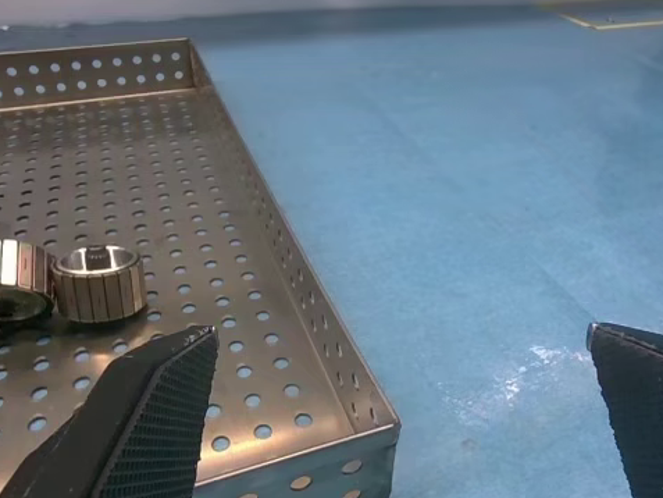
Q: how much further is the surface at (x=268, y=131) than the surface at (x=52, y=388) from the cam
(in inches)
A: Estimated 8.6 inches.
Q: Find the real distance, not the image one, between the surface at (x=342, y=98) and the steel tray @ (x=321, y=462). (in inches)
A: roughly 14.7 inches
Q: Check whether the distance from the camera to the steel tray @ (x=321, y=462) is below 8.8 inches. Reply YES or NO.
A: YES.
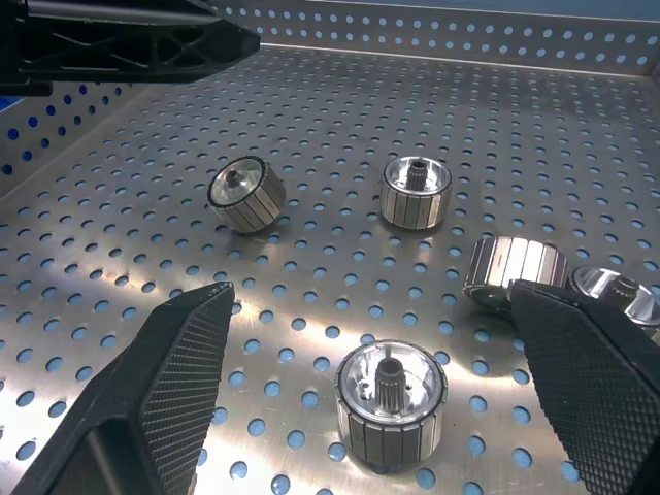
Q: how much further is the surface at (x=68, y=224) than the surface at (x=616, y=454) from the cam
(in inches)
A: Estimated 7.3 inches.
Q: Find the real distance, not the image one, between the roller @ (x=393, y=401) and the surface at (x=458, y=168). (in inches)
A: roughly 7.4 inches
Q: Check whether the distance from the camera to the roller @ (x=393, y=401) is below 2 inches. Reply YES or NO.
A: NO.
